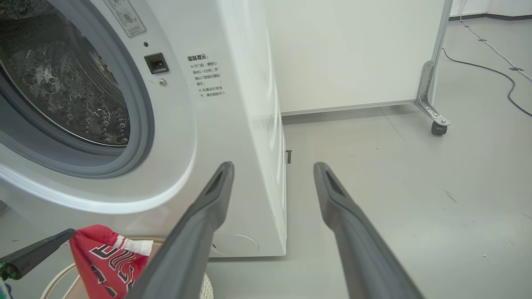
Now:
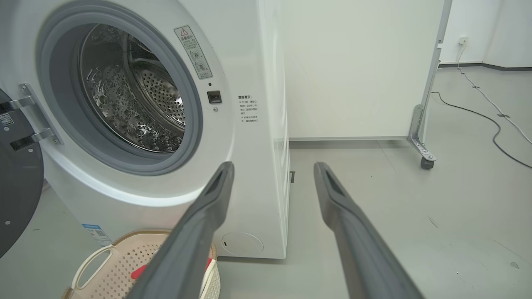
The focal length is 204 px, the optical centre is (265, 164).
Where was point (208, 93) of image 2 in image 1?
[147, 58]
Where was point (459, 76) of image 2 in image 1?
[463, 29]
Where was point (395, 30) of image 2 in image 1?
out of view
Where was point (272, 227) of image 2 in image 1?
[266, 225]
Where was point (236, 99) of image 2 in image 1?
[185, 62]
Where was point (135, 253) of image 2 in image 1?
hidden
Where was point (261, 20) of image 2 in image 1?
out of view
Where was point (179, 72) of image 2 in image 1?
[100, 32]
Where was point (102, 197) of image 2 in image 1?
[59, 207]
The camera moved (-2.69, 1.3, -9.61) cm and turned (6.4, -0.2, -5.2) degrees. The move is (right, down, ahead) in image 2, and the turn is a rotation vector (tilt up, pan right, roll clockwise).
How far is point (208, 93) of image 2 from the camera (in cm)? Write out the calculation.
Same point in image 1: (147, 58)
Lens distortion: small
Without the rotation = (147, 58) rotated by (-6.4, 0.2, 5.2) degrees = (163, 76)
Disparity in x = 163 - 208 = -45 px
Pixels from centre = 163 - 265 = -102 px
Depth = (focal length * move right - pixels from centre * move ahead) / disparity = (204 * (-2.69) - (-102) * (-9.61)) / (-45) = (-548.76 - 980.22) / (-45) = -1528.98 / (-45) = 34.0 cm
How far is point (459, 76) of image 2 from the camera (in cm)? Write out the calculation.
Same point in image 1: (463, 29)
Lens distortion: too large to triangulate
Estimated depth: about 197.9 cm
